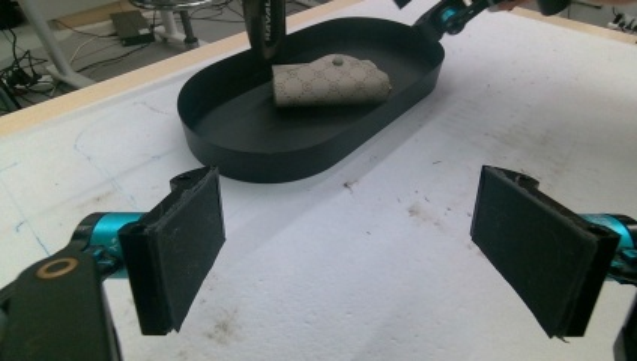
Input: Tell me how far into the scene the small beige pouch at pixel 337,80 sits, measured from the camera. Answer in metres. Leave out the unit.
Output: 0.299
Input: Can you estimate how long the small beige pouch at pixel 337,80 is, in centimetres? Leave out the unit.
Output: 10.8
